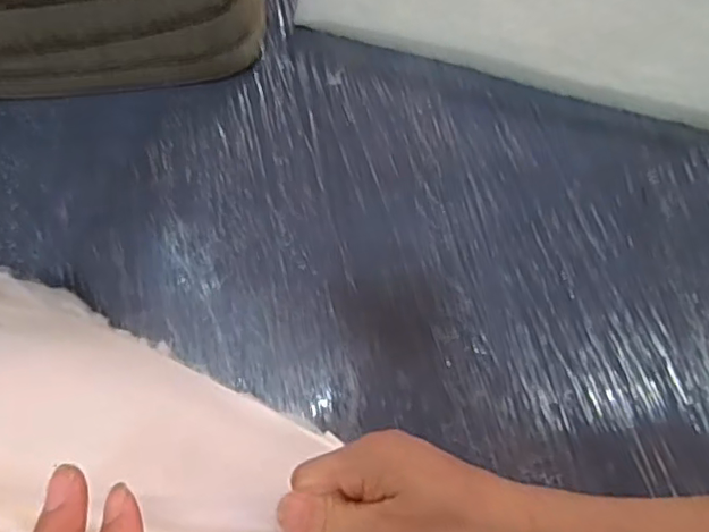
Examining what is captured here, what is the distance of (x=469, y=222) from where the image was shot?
0.78 metres

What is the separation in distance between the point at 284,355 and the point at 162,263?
18.2 cm

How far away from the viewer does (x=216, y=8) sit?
2.246ft

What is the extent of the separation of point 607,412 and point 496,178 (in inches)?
11.10

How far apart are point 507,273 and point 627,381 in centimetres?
16.7

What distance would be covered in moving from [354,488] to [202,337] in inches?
16.34

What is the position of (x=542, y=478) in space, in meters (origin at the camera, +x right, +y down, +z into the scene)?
(0.191, 0.210, 0.715)

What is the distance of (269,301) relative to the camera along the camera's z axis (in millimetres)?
758

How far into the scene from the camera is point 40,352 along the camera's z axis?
47.7 centimetres

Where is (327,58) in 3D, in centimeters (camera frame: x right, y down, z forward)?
(-3.7, -27.8, 83.1)

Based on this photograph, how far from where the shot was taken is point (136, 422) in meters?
0.44

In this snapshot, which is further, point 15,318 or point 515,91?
point 515,91

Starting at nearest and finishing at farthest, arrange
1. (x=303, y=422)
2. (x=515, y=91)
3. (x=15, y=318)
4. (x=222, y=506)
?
(x=222, y=506) < (x=15, y=318) < (x=303, y=422) < (x=515, y=91)

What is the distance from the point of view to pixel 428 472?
0.37 meters

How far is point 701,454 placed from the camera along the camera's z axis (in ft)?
2.38

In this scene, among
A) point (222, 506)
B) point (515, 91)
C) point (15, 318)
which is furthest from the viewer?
point (515, 91)

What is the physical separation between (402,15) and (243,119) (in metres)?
0.24

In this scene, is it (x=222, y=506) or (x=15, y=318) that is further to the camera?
(x=15, y=318)

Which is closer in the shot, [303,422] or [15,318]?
[15,318]

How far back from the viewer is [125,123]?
81.0 centimetres

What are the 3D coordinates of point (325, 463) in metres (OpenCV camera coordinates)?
(-0.018, 0.108, 0.392)

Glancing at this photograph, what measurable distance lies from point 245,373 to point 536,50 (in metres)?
0.51

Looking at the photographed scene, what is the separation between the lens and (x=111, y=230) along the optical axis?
779mm
